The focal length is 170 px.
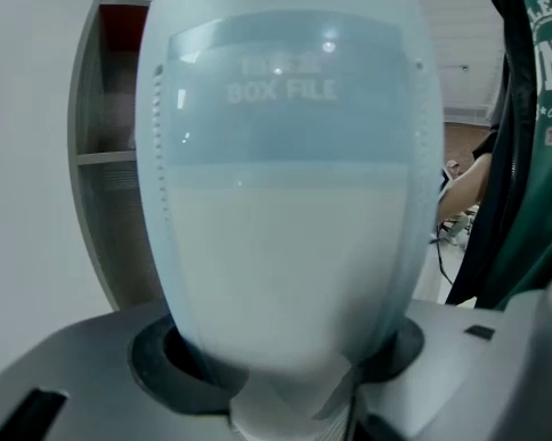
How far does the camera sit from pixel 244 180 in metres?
0.04

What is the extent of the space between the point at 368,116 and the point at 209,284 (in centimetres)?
6.0

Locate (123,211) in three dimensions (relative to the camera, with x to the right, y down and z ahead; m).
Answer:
(-0.289, -0.011, 0.263)

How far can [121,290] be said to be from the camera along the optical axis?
0.25 m

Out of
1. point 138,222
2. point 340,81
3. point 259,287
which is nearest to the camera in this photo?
point 340,81

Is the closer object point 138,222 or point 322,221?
point 322,221

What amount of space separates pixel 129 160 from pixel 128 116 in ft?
0.51

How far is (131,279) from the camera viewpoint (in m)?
0.30

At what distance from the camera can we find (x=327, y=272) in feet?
0.15

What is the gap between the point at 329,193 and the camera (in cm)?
3.7

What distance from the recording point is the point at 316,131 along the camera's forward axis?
0.03 metres

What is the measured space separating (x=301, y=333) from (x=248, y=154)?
5.8cm

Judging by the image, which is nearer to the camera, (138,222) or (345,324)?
(345,324)

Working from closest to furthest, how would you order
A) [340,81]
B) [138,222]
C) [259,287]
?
[340,81] < [259,287] < [138,222]

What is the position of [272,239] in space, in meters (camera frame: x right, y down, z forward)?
(-0.001, 0.005, 0.042)

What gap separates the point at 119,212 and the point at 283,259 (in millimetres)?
368

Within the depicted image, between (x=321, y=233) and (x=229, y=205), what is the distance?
0.074 feet

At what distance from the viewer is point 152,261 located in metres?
0.33

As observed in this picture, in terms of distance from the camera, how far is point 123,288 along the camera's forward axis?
0.26 metres

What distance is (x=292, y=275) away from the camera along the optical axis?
46mm

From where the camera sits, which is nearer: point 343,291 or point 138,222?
point 343,291

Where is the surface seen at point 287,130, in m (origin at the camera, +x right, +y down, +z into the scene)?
(0.003, -0.018, 0.032)
